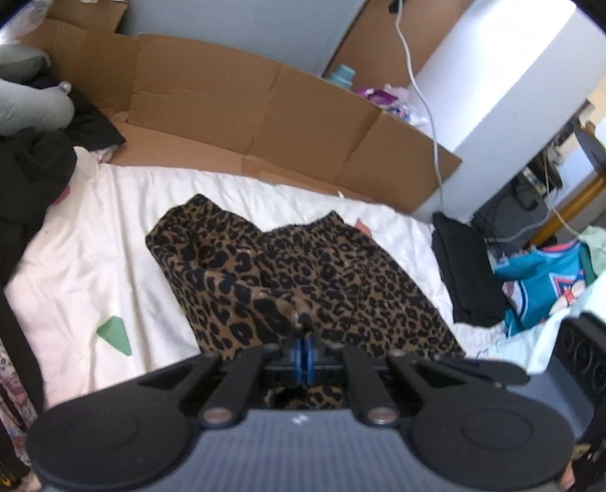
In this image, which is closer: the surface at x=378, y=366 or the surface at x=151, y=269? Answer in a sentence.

Of the surface at x=378, y=366 and the surface at x=151, y=269, the shallower in depth is the surface at x=378, y=366.

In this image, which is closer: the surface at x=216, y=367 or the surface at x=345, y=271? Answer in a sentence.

Of the surface at x=216, y=367 and the surface at x=345, y=271, the shallower in depth is the surface at x=216, y=367.

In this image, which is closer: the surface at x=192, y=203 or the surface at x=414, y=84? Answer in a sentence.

Of the surface at x=192, y=203 and the surface at x=414, y=84, the shallower in depth is the surface at x=192, y=203.

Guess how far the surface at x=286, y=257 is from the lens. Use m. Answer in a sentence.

The camera sees the surface at x=286, y=257 at a depth of 0.419 metres.

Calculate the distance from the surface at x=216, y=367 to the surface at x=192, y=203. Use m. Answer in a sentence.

The distance of the surface at x=216, y=367 from the surface at x=192, y=203 is about 0.364 metres.

